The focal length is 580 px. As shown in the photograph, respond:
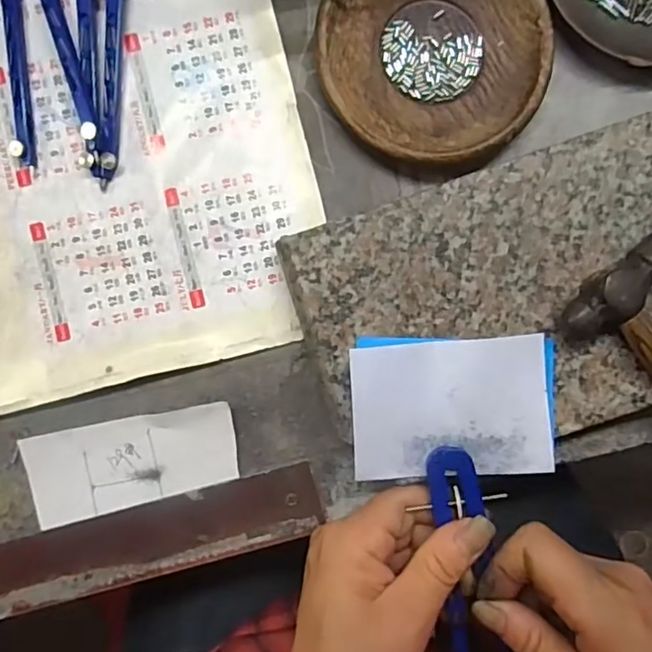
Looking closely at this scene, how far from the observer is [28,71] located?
299 millimetres

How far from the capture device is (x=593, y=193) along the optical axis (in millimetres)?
271

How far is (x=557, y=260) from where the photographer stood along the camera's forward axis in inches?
10.71

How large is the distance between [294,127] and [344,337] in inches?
4.41

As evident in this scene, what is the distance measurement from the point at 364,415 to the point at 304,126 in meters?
0.149

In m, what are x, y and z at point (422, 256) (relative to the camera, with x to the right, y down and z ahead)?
(0.046, -0.033, 0.273)

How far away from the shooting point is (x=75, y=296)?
301 millimetres

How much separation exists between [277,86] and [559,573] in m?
0.262

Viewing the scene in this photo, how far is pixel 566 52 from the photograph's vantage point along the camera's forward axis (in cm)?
29.5

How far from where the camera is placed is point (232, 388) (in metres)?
0.300

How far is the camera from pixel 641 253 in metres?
0.256

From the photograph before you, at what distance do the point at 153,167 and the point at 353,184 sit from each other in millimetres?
103

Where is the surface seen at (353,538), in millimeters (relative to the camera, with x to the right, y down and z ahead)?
(12, 95, 259)

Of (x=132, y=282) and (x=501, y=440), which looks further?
(x=132, y=282)

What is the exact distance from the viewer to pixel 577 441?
0.970 feet

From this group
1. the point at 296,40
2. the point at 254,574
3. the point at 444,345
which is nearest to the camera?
the point at 444,345

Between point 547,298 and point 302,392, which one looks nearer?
point 547,298

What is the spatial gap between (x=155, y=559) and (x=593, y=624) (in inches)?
8.14

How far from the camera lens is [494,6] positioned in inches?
11.30

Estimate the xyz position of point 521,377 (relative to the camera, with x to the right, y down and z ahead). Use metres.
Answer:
(0.093, 0.024, 0.271)

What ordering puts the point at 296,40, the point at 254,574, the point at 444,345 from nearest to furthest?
1. the point at 444,345
2. the point at 296,40
3. the point at 254,574

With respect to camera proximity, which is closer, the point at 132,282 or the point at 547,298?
the point at 547,298

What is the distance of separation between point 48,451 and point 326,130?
0.717 feet
